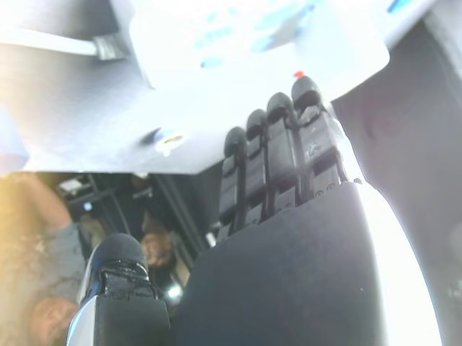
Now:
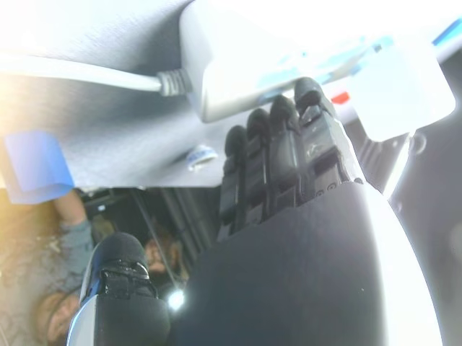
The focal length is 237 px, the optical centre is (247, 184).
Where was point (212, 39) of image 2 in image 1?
out of view
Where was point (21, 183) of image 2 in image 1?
out of view
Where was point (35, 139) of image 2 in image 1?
out of view
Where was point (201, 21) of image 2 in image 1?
out of view
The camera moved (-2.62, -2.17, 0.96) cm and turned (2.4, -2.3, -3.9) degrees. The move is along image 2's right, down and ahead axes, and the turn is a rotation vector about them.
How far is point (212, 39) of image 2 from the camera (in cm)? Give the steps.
In image 1: out of view, so can't triangulate
Estimated depth: about 9.9 cm
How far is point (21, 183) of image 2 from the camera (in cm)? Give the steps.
In image 1: out of view, so can't triangulate
Estimated depth: about 12.8 cm
